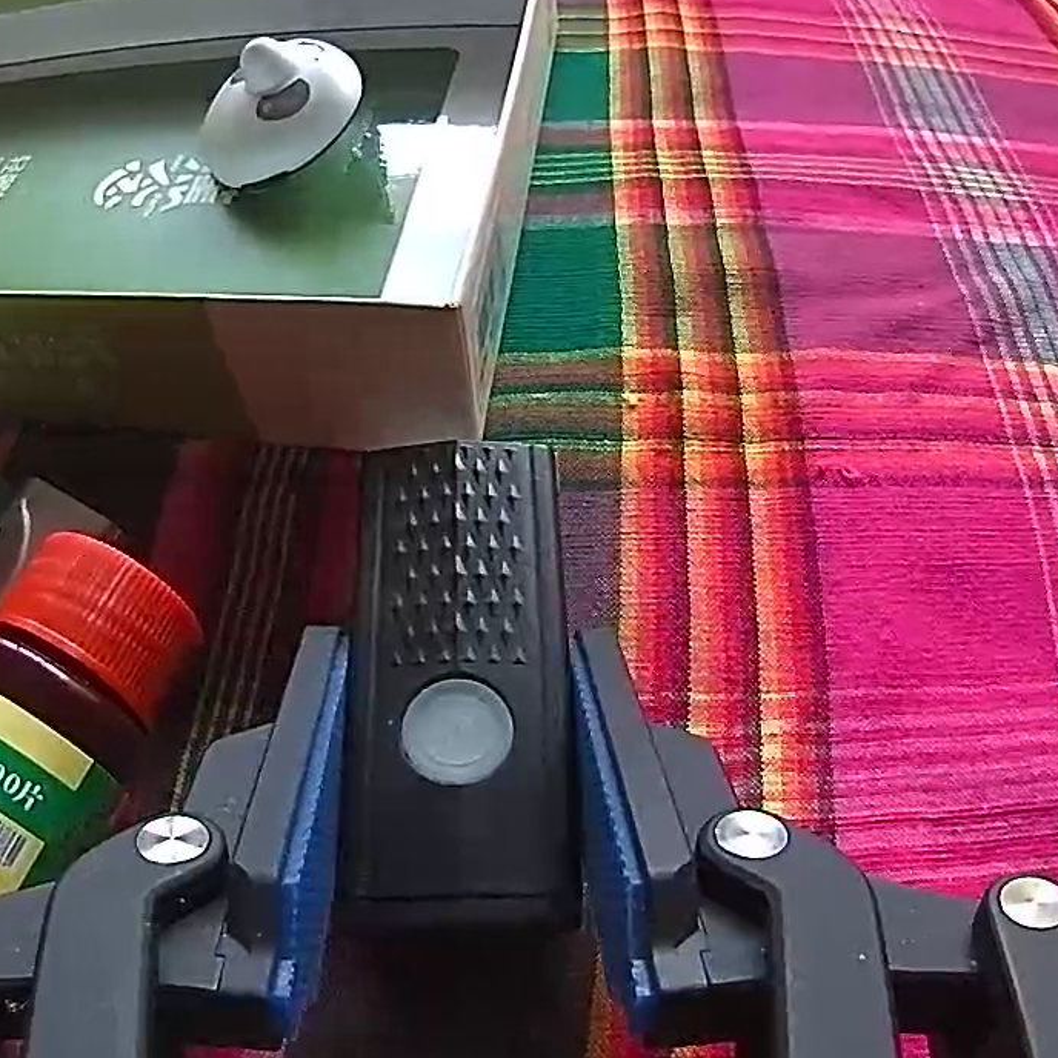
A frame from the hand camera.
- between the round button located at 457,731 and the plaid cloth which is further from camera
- The plaid cloth
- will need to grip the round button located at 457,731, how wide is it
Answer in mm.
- Approx. 14mm
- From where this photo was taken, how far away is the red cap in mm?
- Approx. 116mm
